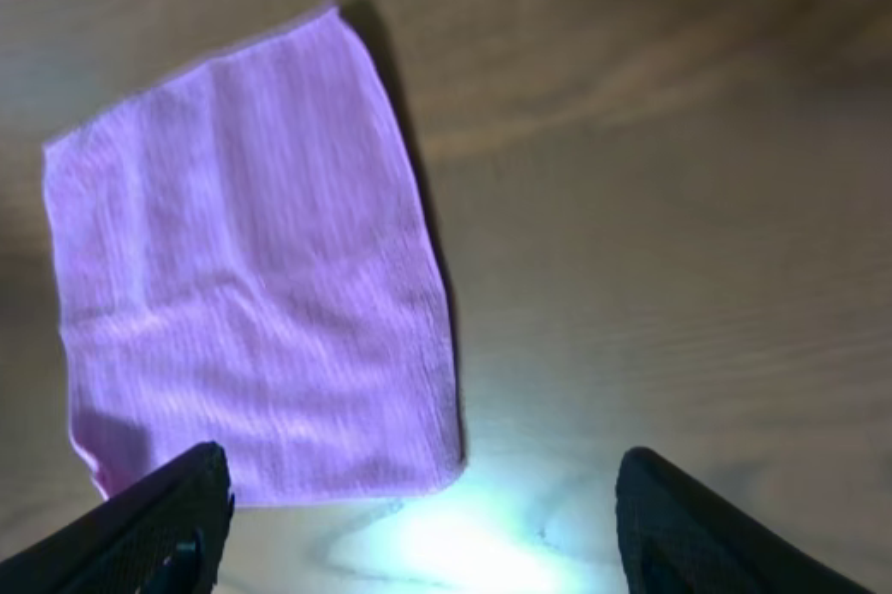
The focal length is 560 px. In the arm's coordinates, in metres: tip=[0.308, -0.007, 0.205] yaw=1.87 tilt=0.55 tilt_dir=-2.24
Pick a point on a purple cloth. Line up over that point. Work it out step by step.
Purple cloth: pixel (255, 329)
Where the gripper would land: (551, 354)
Offset right in the image ≈ -0.186 m
Offset up in the image ≈ 0.008 m
Image right, in the arm's axes = (cos(yaw), sin(yaw)) = (cos(1.87), sin(1.87)) = (-0.295, 0.956)
Image up, in the arm's axes = (-sin(yaw), cos(yaw)) = (-0.956, -0.295)
Move = offset right × image right + offset up × image up = -0.186 × (-0.295, 0.956) + 0.008 × (-0.956, -0.295) = (0.047, -0.180) m
Goal = tip + move = (0.308, -0.007) + (0.047, -0.180) = (0.355, -0.187) m
Distance to move = √(0.047² + (-0.180)²) = 0.186 m
Lined up to begin with (within 0.02 m)? 0.186 ≥ 0.02, so no
